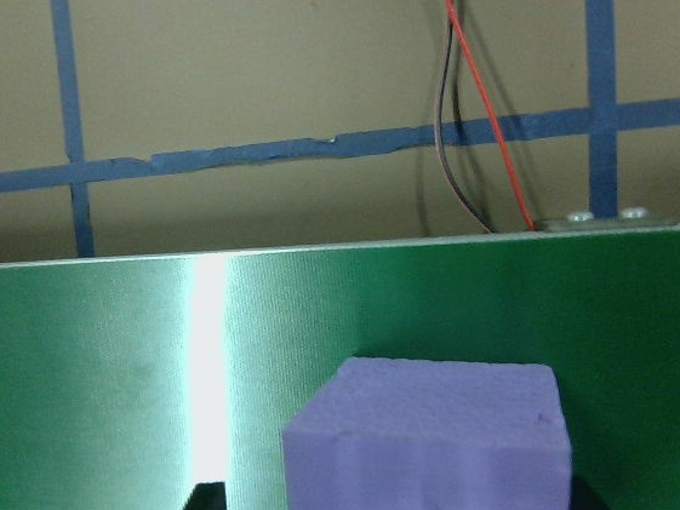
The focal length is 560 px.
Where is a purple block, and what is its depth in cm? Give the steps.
Pixel: (428, 469)
Edge pixels: (285, 470), (570, 470)
Span in pixels = 570 - 285 = 285 px
Real span ≈ 6.7 cm
Depth = focal length × real span / span in pixels = 560 × 6.7 / 285 = 13.2 cm
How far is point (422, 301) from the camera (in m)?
0.17
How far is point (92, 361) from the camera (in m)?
0.20
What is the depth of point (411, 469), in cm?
13.2
